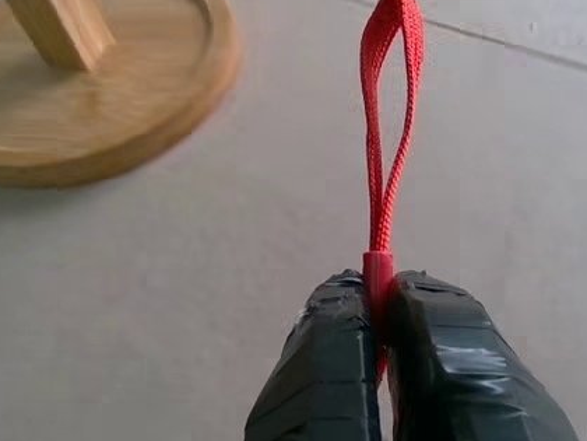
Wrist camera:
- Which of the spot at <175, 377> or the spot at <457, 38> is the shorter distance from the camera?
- The spot at <175, 377>.
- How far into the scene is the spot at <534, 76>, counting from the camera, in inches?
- Around 8.6 inches.
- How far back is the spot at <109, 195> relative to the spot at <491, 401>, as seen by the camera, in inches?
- Around 5.9 inches.
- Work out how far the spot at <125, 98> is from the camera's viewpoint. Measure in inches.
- Around 8.8 inches.
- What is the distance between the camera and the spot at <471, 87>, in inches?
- Around 8.7 inches.
